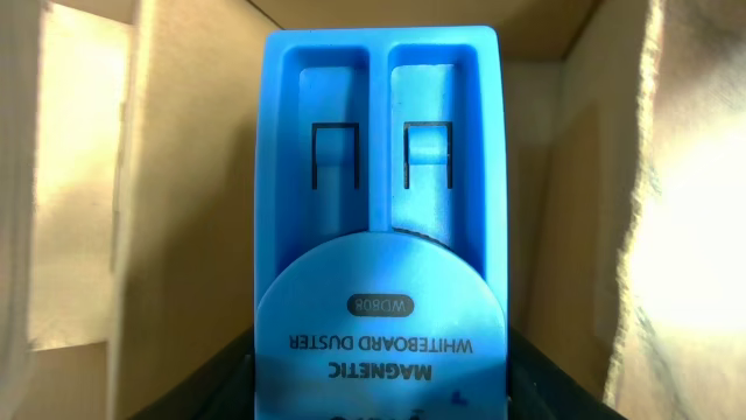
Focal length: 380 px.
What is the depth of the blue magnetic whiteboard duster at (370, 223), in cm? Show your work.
Physical size ≈ 4.9 cm
Endpoints: (255, 223), (506, 223)
Apparent size = 506 - 255 = 251 px
Distance from the camera = focal length * physical size / apparent size = 380 * 4.9 / 251 = 7.4 cm
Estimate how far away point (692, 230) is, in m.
0.161
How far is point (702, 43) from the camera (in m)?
0.159
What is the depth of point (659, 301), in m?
0.165
